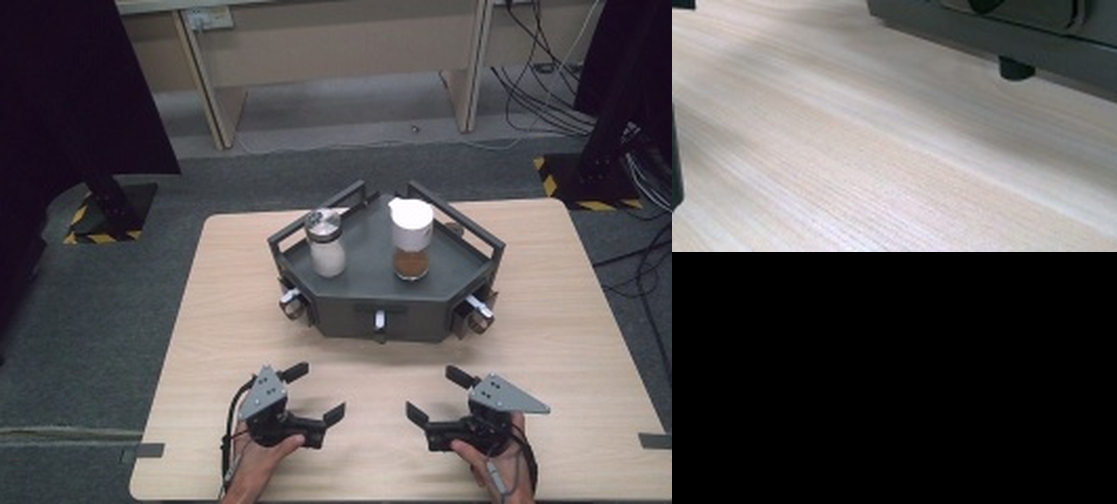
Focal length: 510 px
Which one is closer to the lens, the spot at pixel (1054,119) or the spot at pixel (682,124), in this image?

The spot at pixel (1054,119)

How far does the camera sit from the spot at pixel (770,62)? A rough figure will do.

0.29m

How far does the camera sit from the spot at pixel (755,113)? A rough figure will do.

0.25m

